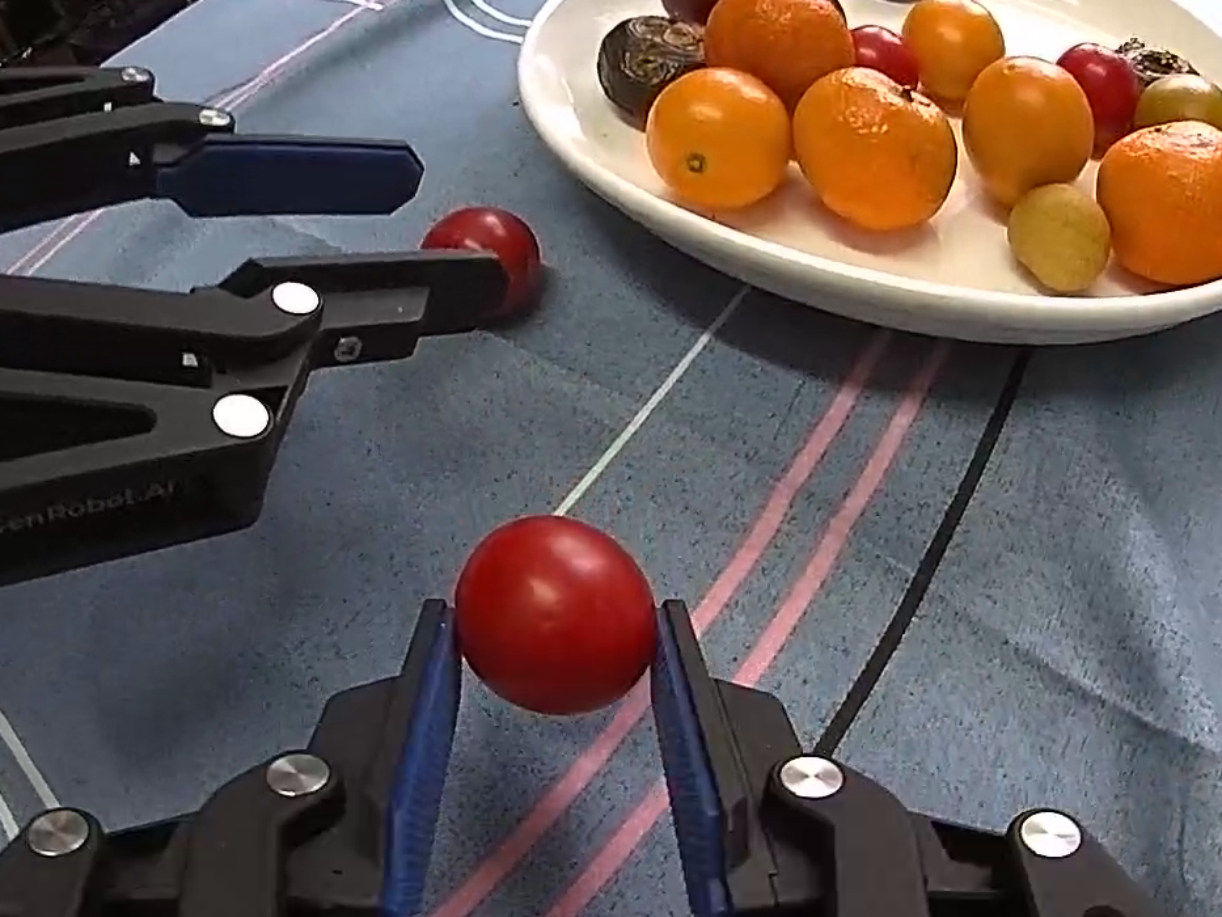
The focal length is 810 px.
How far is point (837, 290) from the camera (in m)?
0.149
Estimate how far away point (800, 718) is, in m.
0.133
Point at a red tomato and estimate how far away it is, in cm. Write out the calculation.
Location: (554, 607)
Edge pixels: (481, 543), (629, 691)
Span in the image = sqrt((629 - 481)^2 + (691 - 543)^2) = 209 px
Real span: about 3.1 cm
Distance = focal length * real span / span in the image = 810 * 3.1 / 209 = 12.0 cm
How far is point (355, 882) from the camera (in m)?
0.066
